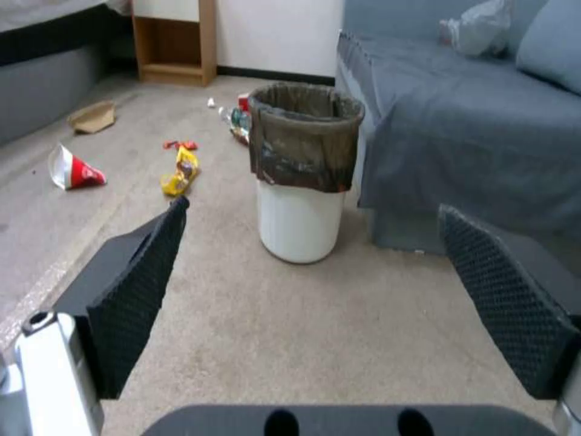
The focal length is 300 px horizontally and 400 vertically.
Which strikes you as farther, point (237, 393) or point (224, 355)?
point (224, 355)

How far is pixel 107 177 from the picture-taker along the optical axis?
887 mm

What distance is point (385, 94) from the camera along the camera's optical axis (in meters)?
0.648

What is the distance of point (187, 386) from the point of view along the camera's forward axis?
43.8cm

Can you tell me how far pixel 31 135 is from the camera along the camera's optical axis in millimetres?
1047

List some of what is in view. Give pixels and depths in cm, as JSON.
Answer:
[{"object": "trash can", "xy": [302, 172], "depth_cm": 56.6}, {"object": "black bag liner", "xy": [304, 145], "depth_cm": 55.1}]

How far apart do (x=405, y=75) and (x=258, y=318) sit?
1.853 feet

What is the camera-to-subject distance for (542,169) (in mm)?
599

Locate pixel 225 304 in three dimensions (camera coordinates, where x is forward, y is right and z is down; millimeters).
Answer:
(563, -126, 123)

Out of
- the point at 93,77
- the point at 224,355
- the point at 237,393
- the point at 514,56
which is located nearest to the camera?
the point at 237,393

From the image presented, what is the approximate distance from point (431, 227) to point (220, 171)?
2.126 ft

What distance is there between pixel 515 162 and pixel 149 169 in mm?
981

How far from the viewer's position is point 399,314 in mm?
581

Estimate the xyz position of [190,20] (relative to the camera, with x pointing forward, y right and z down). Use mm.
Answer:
(1565, -541, -795)

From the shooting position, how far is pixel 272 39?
1.896 meters

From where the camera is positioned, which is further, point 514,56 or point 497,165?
point 514,56

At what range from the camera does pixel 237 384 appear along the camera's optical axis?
448 millimetres

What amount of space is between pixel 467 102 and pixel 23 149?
1.305m
